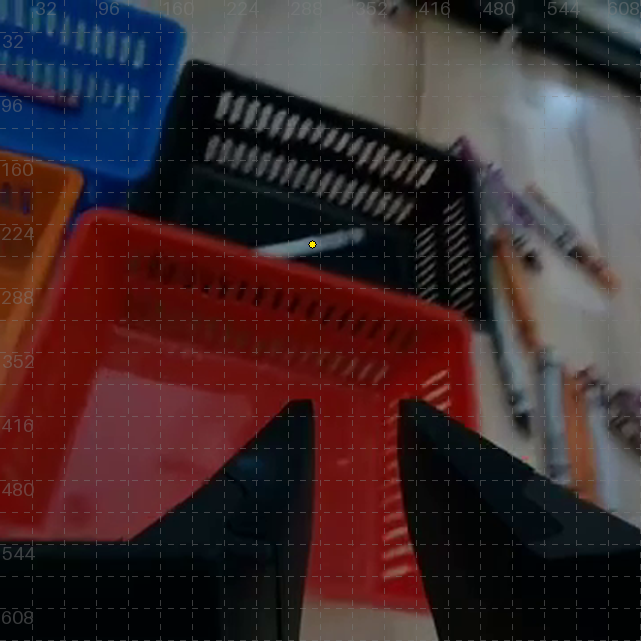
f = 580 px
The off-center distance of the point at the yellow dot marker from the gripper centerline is 0.5 centimeters to the left.
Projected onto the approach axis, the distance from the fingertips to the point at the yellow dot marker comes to 19.2 centimeters.
